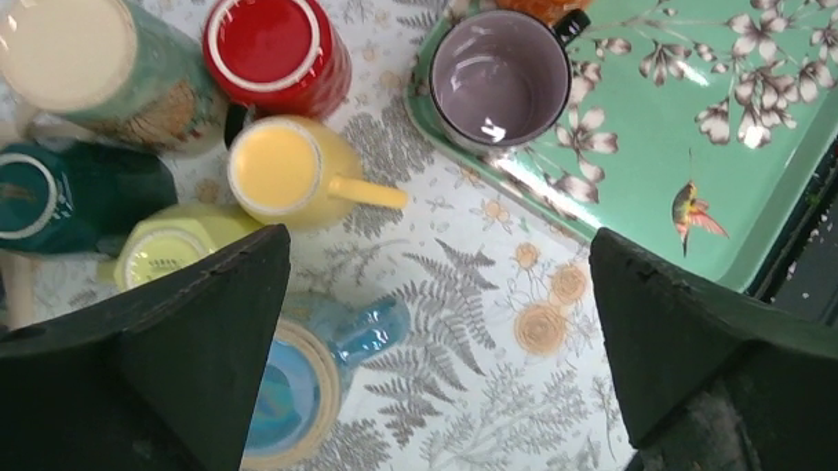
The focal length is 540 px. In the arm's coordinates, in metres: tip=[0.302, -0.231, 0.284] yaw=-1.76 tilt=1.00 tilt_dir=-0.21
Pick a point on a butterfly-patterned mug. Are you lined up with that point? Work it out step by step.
Butterfly-patterned mug: at (90, 61)
Where the gripper would land if it went straight down: (427, 241)
Gap right in the picture: about -0.180 m
Gap up in the picture: about 0.091 m
Picture right, in the arm's axes = (cos(yaw), sin(yaw)) = (cos(-1.76), sin(-1.76)) = (-0.188, -0.982)
Picture up, in the arm's axes = (-sin(yaw), cos(yaw)) = (0.982, -0.188)
Move = gap right * picture right + gap up * picture up = -0.180 * (-0.188, -0.982) + 0.091 * (0.982, -0.188) = (0.123, 0.160) m
Target = tip + move = (0.302, -0.231) + (0.123, 0.160) = (0.425, -0.071) m
Length of the move = sqrt(0.123^2 + 0.160^2) = 0.202 m
Lined up (within 0.02 m)? 0.202 >= 0.02, so no
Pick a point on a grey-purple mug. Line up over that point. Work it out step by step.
Grey-purple mug: at (501, 76)
Where the gripper would land if it went straight down: (427, 241)
Gap right in the picture: about 0.054 m
Gap up in the picture: about 0.126 m
Picture right, in the arm's axes = (cos(yaw), sin(yaw)) = (cos(-1.76), sin(-1.76)) = (-0.188, -0.982)
Picture up, in the arm's axes = (-sin(yaw), cos(yaw)) = (0.982, -0.188)
Move = gap right * picture right + gap up * picture up = 0.054 * (-0.188, -0.982) + 0.126 * (0.982, -0.188) = (0.114, -0.077) m
Target = tip + move = (0.302, -0.231) + (0.114, -0.077) = (0.416, -0.308) m
Length of the move = sqrt(0.114^2 + (-0.077)^2) = 0.138 m
Lined up before moving (within 0.02 m)? 0.138 >= 0.02, so no
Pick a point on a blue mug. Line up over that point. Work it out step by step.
Blue mug: at (325, 338)
Where the gripper would land if it went straight down: (427, 241)
Gap right in the picture: about -0.058 m
Gap up in the picture: about -0.057 m
Picture right, in the arm's axes = (cos(yaw), sin(yaw)) = (cos(-1.76), sin(-1.76)) = (-0.188, -0.982)
Picture up, in the arm's axes = (-sin(yaw), cos(yaw)) = (0.982, -0.188)
Move = gap right * picture right + gap up * picture up = -0.058 * (-0.188, -0.982) + (-0.057) * (0.982, -0.188) = (-0.045, 0.068) m
Target = tip + move = (0.302, -0.231) + (-0.045, 0.068) = (0.257, -0.163) m
Length of the move = sqrt((-0.045)^2 + 0.068^2) = 0.082 m
Lined up before moving (within 0.02 m)? 0.082 >= 0.02, so no
